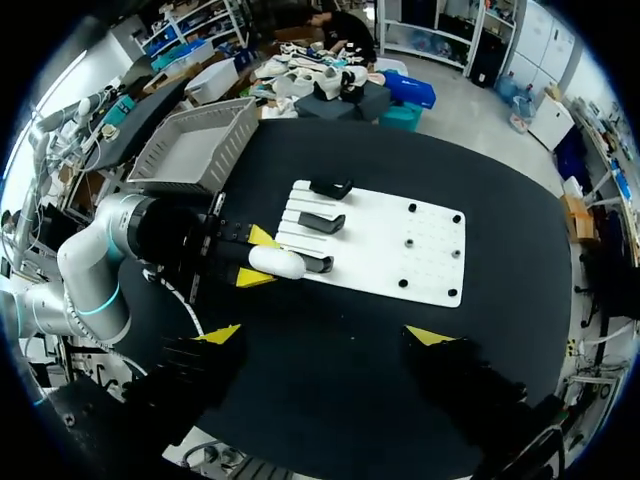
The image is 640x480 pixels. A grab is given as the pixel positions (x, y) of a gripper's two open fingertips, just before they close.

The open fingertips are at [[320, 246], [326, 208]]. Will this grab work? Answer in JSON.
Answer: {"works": true}

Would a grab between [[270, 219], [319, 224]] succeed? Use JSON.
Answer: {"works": false, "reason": "finger_hits_object"}

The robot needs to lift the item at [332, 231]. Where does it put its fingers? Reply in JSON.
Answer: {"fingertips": [[319, 239], [325, 214]]}

